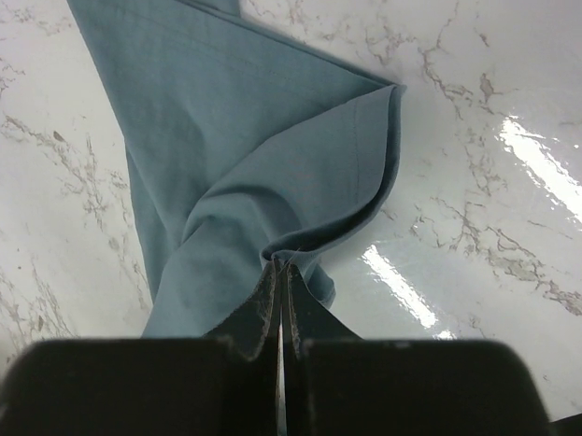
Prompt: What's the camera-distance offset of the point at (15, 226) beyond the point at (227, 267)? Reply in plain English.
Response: 5.4 inches.

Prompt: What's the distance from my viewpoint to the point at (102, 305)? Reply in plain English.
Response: It's roughly 14.2 inches from the lens.

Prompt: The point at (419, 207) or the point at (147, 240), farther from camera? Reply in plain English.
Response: The point at (147, 240) is farther.

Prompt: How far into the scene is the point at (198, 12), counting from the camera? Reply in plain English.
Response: 8.8 inches, roughly.

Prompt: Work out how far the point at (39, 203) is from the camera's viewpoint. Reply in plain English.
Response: The point at (39, 203) sits about 14.1 inches away.

